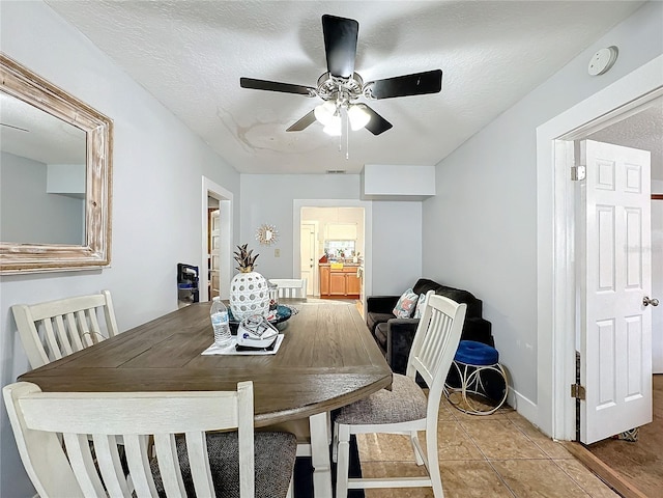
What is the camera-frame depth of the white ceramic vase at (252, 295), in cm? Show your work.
Edges: (239, 271), (239, 321)
Physical size parallel to the image plane ≈ 23.7 cm
Size in pixels = 321 - 271 = 50 px
Focal length ≈ 320 px
Distance from the camera = focal length · physical size / size in pixels = 320 · 23.7 / 50 = 151.7 cm
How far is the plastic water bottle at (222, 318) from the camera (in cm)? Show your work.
Edges: (217, 296), (223, 346)
Physical size parallel to the image plane ≈ 21.8 cm
Size in pixels = √((223 - 217)² + (346 - 296)²) = 50 px
Distance from the camera = focal length · physical size / size in pixels = 320 · 21.8 / 50 = 139.5 cm
